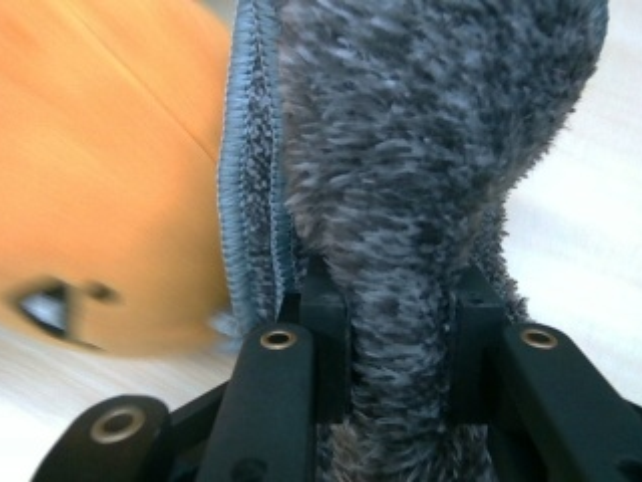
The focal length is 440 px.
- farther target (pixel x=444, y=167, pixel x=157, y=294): pixel x=157, y=294
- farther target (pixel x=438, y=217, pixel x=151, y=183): pixel x=151, y=183
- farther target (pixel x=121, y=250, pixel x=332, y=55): pixel x=121, y=250
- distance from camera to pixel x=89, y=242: 114 millimetres
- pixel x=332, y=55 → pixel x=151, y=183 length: 53 millimetres
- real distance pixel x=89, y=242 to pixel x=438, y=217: 89 millimetres
